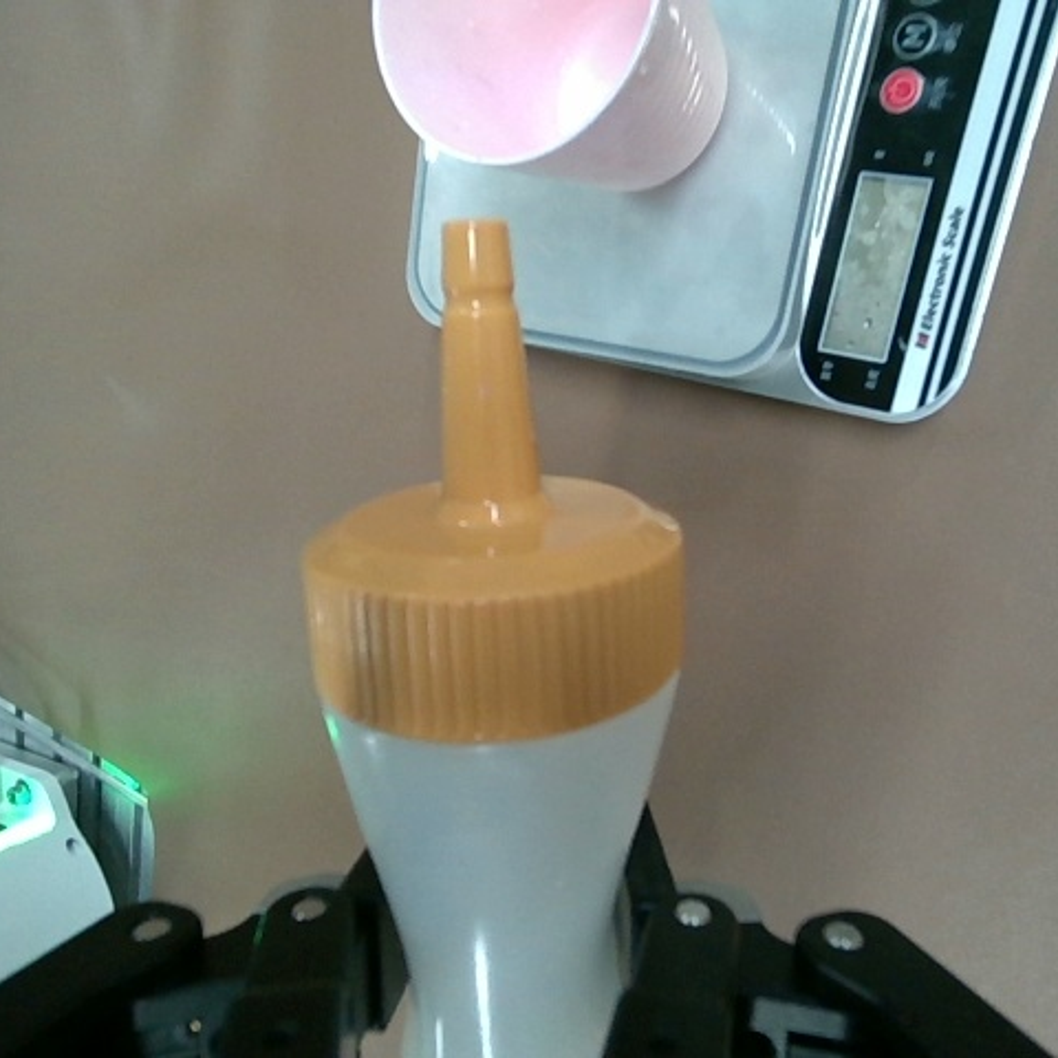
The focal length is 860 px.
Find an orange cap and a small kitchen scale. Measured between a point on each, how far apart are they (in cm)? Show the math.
Orange cap: at (499, 605), depth: about 9.2 cm
Small kitchen scale: at (812, 265), depth: about 26.9 cm
Offset across the image: about 12.3 cm
Depth offset = 26.9 - 9.2 = 17.7 cm
Straight-line distance = sqrt(offset across the image^2 + depth offset^2) = sqrt(12.3^2 + 17.7^2) = 21.6 cm
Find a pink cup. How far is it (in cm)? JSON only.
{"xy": [558, 60], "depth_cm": 26.4}
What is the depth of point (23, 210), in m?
0.470
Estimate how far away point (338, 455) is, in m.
0.397
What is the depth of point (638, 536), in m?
0.260
